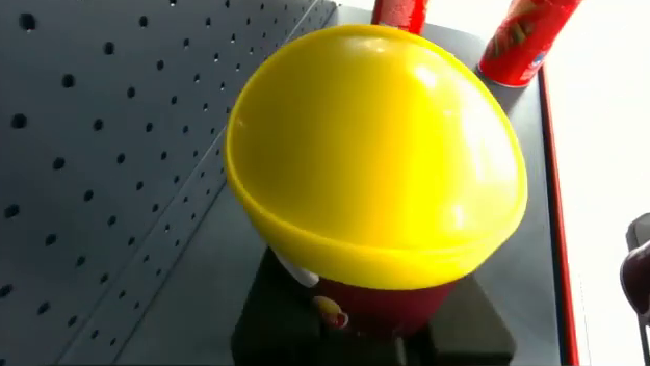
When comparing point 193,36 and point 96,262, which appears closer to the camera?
point 96,262

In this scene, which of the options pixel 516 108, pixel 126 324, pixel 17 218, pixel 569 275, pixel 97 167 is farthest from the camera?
pixel 516 108

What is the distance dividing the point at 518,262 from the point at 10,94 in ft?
1.062

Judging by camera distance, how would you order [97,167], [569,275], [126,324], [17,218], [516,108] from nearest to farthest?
[17,218]
[97,167]
[126,324]
[569,275]
[516,108]

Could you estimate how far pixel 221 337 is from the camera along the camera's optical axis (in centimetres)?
23.3

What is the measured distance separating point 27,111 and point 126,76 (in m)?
0.055

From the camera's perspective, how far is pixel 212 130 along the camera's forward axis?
0.917 feet

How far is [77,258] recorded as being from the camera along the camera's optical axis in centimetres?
17.8

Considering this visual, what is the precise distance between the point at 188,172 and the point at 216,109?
2.27 inches

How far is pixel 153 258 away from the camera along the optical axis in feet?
0.777

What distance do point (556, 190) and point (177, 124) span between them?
0.336 m

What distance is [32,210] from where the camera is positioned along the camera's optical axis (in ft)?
0.493

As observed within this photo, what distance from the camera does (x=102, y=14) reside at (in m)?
0.161

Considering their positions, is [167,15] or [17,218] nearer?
[17,218]

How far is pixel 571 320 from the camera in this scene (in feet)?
0.813

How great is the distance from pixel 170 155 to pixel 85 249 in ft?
0.256

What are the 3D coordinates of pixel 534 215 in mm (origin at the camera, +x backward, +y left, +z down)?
(-299, -184, 29)

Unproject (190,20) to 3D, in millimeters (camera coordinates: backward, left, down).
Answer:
(-223, 87, -106)

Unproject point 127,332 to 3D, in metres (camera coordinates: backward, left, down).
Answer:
(-0.228, 0.134, 0.101)

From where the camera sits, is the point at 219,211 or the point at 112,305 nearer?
the point at 112,305

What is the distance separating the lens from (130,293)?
22.2cm

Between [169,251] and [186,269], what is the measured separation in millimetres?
22

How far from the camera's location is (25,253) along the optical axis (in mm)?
152
